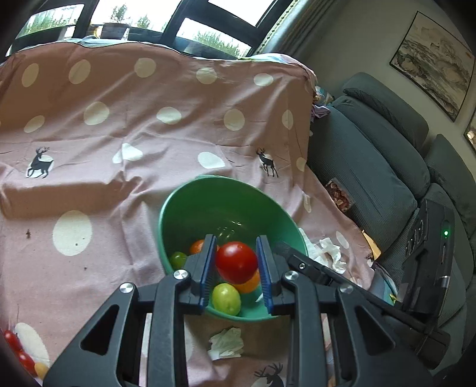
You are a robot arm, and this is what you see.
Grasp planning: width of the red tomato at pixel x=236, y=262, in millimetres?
26
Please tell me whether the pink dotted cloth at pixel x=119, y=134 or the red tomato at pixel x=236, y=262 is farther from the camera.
pink dotted cloth
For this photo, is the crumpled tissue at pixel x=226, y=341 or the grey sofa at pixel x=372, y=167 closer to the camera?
crumpled tissue
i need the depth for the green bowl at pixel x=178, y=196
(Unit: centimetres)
21.6
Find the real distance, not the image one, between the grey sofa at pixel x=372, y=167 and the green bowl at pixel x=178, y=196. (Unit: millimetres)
736
